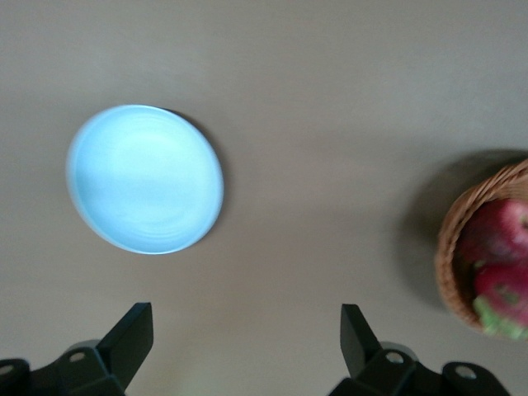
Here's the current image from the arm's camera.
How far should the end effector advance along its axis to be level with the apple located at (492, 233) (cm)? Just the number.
18.5

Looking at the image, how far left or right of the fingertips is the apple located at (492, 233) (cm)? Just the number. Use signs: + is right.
25.8

